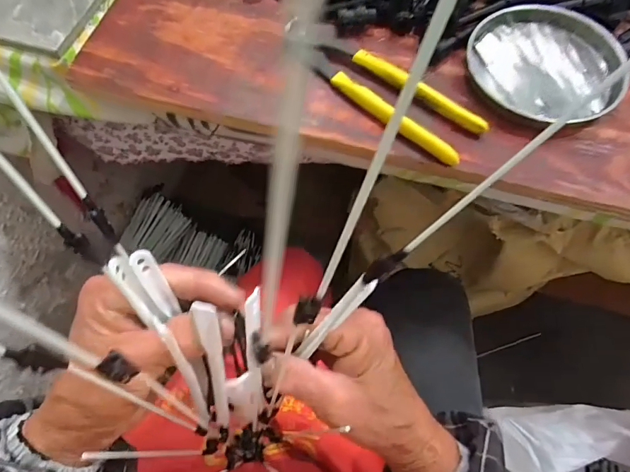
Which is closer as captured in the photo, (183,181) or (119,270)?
(119,270)

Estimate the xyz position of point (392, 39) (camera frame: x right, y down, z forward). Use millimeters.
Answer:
(76, -195, 415)

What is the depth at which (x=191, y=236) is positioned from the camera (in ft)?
3.34

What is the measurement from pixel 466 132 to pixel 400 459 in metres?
0.27

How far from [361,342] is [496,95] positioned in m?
0.27

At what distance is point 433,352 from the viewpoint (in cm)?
48.3

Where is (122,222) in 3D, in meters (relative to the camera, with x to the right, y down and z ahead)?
(-0.456, -0.033, 0.954)

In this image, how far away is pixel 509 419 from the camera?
59.0 centimetres

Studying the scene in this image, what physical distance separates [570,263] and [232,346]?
68.8 centimetres

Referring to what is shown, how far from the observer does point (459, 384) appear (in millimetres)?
483

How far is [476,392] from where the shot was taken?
0.49m

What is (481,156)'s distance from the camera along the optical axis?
0.37 metres

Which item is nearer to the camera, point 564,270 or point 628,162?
point 628,162

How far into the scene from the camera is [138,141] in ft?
1.90

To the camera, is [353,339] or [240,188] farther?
[240,188]

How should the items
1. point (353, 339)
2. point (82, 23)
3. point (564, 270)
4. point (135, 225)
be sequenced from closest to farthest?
1. point (353, 339)
2. point (82, 23)
3. point (564, 270)
4. point (135, 225)

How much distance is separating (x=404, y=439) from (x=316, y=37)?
13.73 inches

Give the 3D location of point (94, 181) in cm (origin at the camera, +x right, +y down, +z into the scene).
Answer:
(-44.0, -10.8, 80.1)

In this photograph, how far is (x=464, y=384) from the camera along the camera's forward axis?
0.49 m

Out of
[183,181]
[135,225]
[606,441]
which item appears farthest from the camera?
[183,181]

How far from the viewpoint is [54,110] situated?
0.44 metres

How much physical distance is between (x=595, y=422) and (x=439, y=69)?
0.49 meters

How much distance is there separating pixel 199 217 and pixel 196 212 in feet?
0.06
